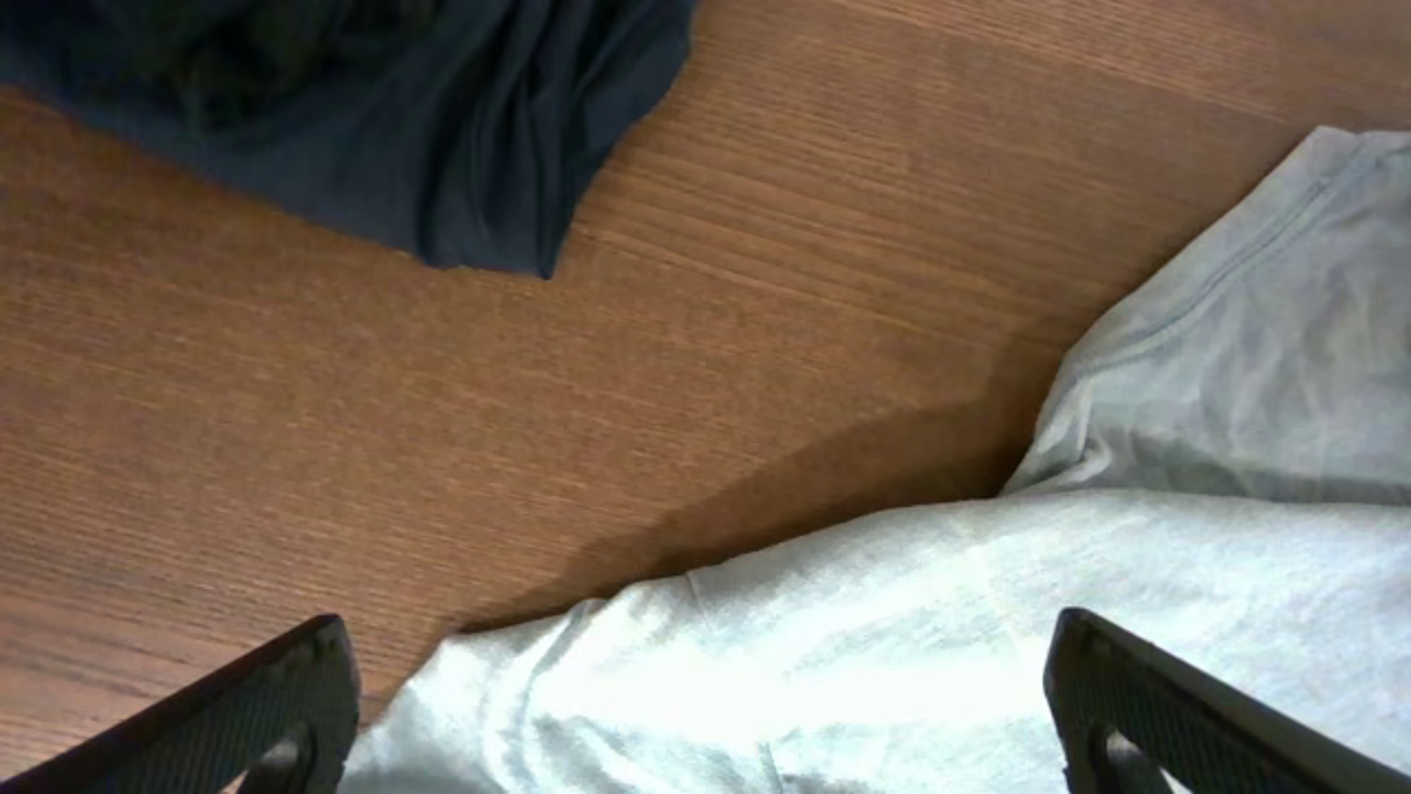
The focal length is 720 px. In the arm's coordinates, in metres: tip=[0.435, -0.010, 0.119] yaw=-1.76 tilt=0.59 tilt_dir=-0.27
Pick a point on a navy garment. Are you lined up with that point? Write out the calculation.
Navy garment: at (428, 142)
Where the gripper would land: (678, 562)
Error right in the image ≈ -0.072 m
Error up in the image ≈ 0.117 m
Image right, in the arm's axes = (cos(yaw), sin(yaw)) = (cos(-1.76), sin(-1.76)) = (-0.188, -0.982)
Image up, in the arm's axes = (-sin(yaw), cos(yaw)) = (0.982, -0.188)
Move = error right · image right + error up · image up = -0.072 · (-0.188, -0.982) + 0.117 · (0.982, -0.188) = (0.128, 0.049) m
Target = tip + move = (0.435, -0.010) + (0.128, 0.049) = (0.563, 0.039) m
Length of the move = √(0.128² + 0.049²) = 0.137 m
Lined up (within 0.02 m)? 0.137 ≥ 0.02, so no
